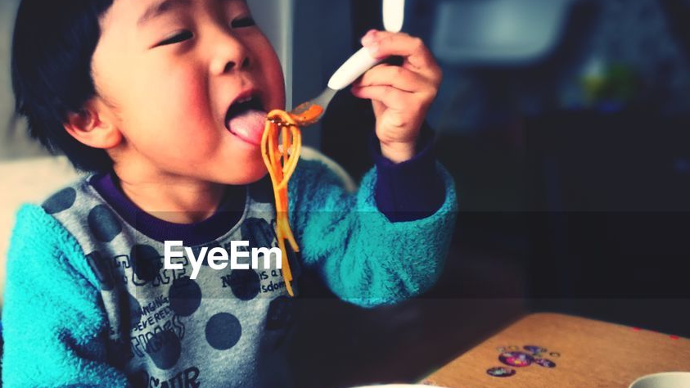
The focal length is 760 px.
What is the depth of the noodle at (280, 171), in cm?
79.9
